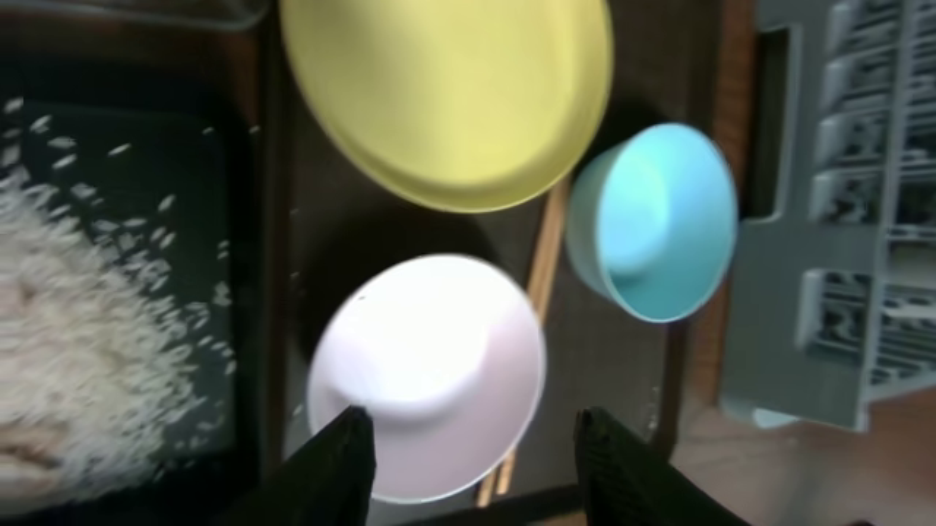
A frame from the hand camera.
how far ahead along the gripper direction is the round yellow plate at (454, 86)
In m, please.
0.207
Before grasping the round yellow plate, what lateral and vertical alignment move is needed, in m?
0.010 to the left, 0.045 up
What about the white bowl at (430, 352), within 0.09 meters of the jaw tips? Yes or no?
No
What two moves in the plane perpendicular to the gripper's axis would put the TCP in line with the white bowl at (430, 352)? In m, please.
0.023 to the left, 0.094 down
